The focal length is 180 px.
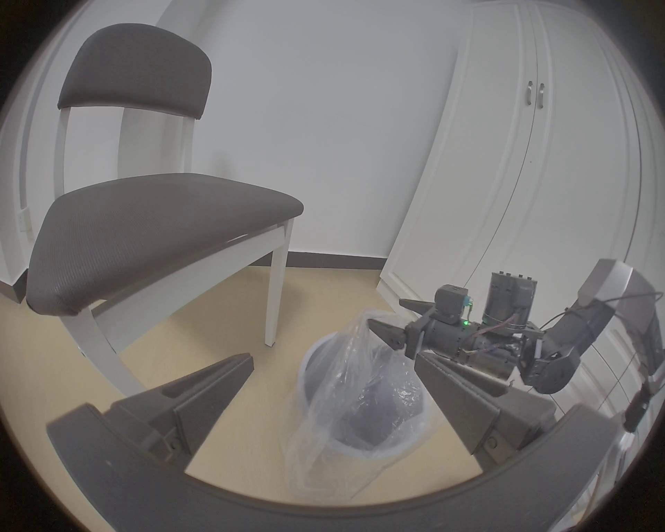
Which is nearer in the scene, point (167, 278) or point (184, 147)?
point (167, 278)

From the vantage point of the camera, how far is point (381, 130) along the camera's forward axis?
2.350 feet

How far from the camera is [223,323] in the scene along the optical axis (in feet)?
1.72

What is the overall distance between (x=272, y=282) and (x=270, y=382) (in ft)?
0.90

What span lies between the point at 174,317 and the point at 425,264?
956mm

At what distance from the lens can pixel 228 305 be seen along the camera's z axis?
59.6 cm

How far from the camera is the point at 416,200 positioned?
2.394 feet

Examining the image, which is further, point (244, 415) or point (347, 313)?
point (347, 313)

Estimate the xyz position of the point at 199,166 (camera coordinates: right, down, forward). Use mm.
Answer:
(-514, -386, 540)

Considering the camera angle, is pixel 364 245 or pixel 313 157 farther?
pixel 364 245

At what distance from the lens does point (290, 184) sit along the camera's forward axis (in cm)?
72.5

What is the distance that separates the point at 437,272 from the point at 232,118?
979mm

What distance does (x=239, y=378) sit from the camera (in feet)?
0.24

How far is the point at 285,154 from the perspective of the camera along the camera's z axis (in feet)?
2.12

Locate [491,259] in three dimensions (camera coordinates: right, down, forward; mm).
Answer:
(506, -21, 451)

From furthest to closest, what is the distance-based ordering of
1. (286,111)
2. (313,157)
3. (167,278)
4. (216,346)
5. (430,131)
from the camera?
(430,131)
(313,157)
(286,111)
(216,346)
(167,278)

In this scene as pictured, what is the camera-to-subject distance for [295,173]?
705 mm

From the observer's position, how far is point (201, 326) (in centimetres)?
48.1

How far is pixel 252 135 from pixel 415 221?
76.1 cm

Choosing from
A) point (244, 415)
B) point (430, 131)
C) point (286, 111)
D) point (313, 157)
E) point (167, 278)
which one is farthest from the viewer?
point (430, 131)

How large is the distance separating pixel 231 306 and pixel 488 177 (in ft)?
3.31

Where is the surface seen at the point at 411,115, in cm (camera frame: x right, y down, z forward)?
(41.2, -77.9, 70.8)

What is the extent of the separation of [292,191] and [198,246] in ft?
2.28
